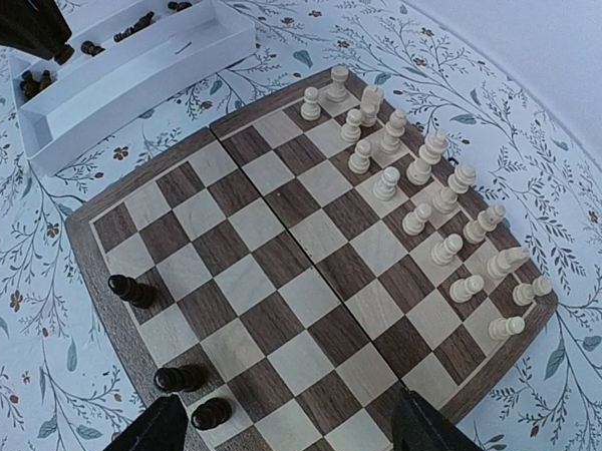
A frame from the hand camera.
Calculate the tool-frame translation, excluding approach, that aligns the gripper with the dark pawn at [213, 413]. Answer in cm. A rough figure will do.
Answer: 4 cm to the left, 6 cm down
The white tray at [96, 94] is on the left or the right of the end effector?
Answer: left
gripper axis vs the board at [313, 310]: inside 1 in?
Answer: no
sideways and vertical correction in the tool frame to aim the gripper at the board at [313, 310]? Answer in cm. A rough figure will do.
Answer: 2 cm to the right, 4 cm down
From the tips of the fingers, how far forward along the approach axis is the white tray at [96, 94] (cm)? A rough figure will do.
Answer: around 30 cm
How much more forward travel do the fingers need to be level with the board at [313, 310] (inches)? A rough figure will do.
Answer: around 4 in
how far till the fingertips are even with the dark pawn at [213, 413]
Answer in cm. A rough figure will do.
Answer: around 4 cm
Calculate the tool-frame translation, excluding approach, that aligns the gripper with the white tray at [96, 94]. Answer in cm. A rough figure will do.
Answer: 21 cm to the left, 10 cm up
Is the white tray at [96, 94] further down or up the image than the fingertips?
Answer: up
